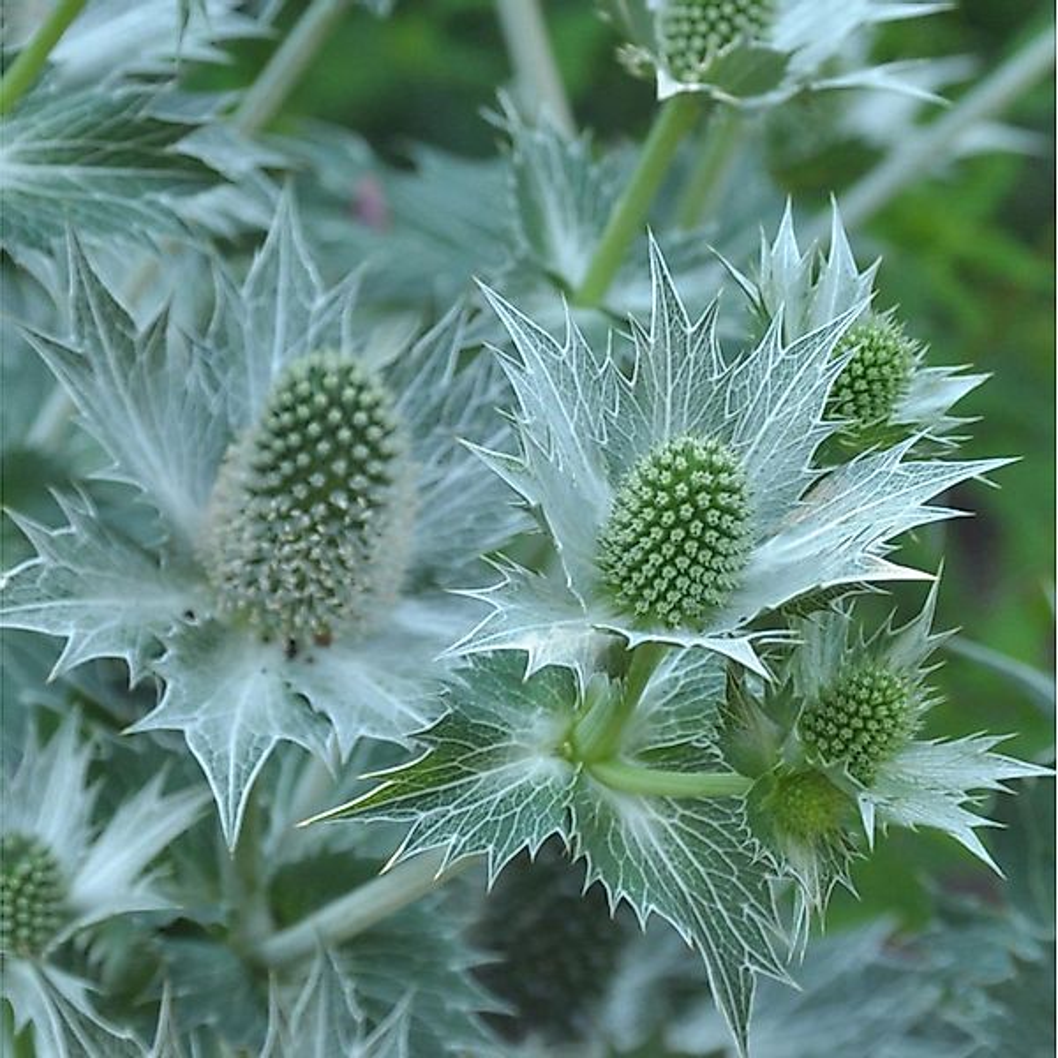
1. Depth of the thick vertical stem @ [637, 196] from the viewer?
415 millimeters.
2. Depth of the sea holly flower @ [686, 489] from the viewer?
339 millimeters.
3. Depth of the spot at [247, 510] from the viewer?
390 millimeters.
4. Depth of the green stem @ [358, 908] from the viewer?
376 millimeters.
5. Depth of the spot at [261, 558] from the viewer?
391 millimeters.
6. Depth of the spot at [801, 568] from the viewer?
332 millimeters.
